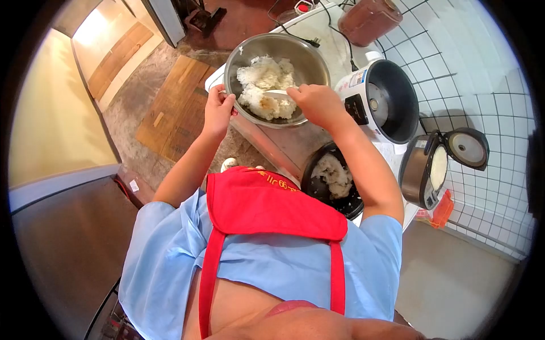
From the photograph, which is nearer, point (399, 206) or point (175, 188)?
point (399, 206)

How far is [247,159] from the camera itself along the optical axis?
1.301 metres

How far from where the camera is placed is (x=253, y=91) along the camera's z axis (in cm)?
41.1

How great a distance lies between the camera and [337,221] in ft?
0.840

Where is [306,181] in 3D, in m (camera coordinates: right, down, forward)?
(0.077, 0.021, 0.419)

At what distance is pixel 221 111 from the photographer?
0.333 meters

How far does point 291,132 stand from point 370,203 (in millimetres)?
296

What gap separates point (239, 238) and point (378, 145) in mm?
586

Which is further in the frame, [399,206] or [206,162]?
[206,162]

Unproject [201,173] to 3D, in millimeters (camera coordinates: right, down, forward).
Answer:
(-148, 0, 333)

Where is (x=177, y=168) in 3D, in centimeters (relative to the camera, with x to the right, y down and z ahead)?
(-19.4, -0.9, 31.2)

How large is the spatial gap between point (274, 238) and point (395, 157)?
0.638 m

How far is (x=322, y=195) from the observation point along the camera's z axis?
559mm

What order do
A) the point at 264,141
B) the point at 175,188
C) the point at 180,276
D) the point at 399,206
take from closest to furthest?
1. the point at 180,276
2. the point at 399,206
3. the point at 175,188
4. the point at 264,141

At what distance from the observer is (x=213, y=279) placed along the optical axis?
0.153m

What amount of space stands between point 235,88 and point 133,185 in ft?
4.098

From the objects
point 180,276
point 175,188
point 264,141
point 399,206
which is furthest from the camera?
point 264,141

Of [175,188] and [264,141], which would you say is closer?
[175,188]

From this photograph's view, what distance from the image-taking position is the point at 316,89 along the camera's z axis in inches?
11.92

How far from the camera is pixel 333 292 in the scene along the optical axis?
162mm

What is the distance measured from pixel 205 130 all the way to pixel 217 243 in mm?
240

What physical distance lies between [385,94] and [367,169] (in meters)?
0.340

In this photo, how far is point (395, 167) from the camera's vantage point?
0.591 m
